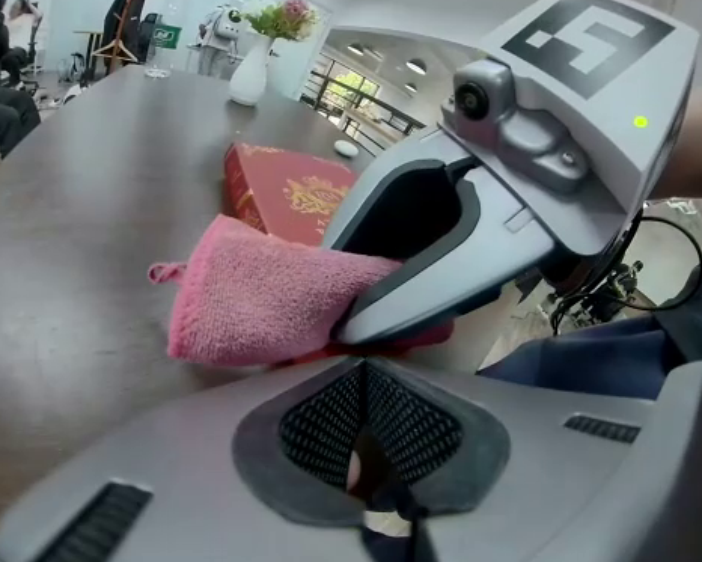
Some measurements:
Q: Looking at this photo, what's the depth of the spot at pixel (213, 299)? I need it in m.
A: Depth: 0.083 metres.
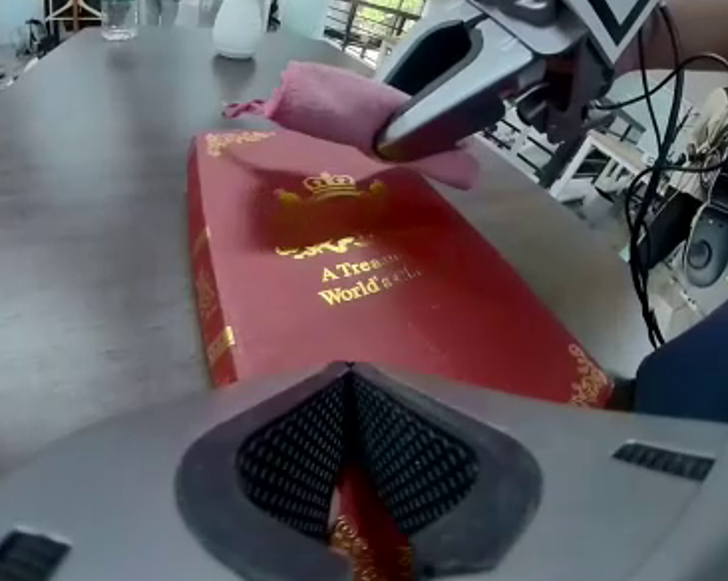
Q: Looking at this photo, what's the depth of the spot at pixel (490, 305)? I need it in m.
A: Depth: 0.163 metres.
